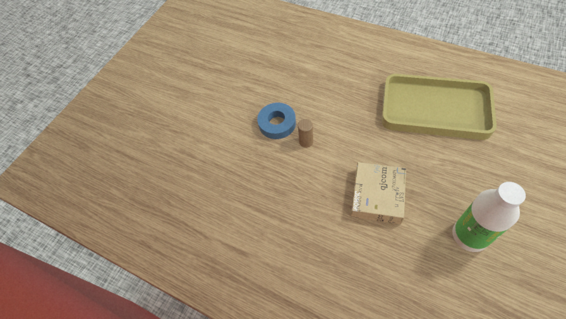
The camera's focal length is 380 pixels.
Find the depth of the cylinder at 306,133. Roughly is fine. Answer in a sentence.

The distance between the lens and the cylinder at 306,133 is 26 in.

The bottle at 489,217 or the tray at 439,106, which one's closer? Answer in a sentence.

Of the tray at 439,106 and the bottle at 489,217, nearest the camera position is the bottle.

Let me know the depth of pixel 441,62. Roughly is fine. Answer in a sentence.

Pixel 441,62 lies at roughly 30 in from the camera.

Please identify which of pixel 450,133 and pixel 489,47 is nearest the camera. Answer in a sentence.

Between pixel 489,47 and pixel 450,133, the nearer to the camera turns out to be pixel 450,133.

